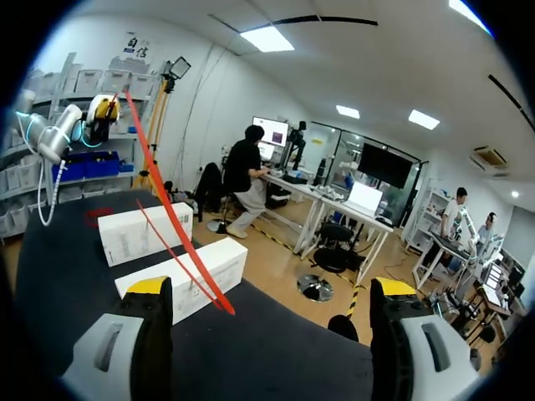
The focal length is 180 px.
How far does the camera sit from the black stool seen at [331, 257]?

Roughly 144.3 cm.

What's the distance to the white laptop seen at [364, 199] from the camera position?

That's 178.2 cm.

